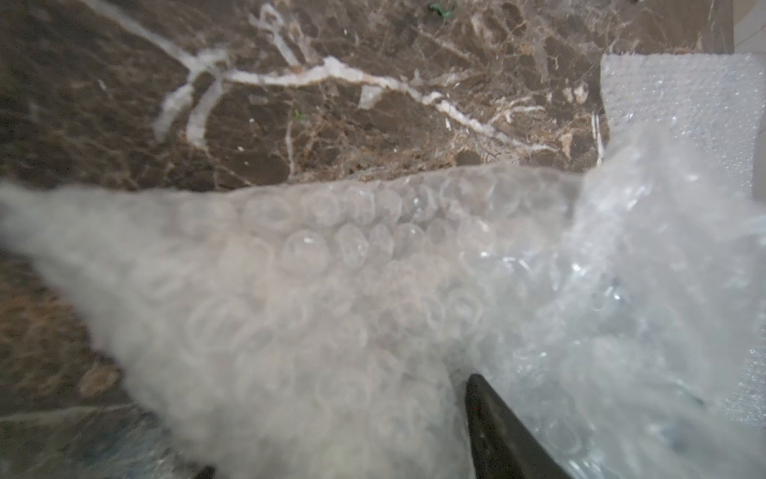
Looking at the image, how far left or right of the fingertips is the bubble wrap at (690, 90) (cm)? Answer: It comes to 27.1 centimetres right.
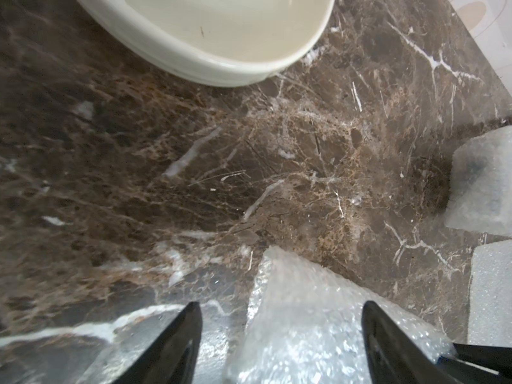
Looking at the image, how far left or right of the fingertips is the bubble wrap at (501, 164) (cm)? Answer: It comes to 24.9 centimetres right.
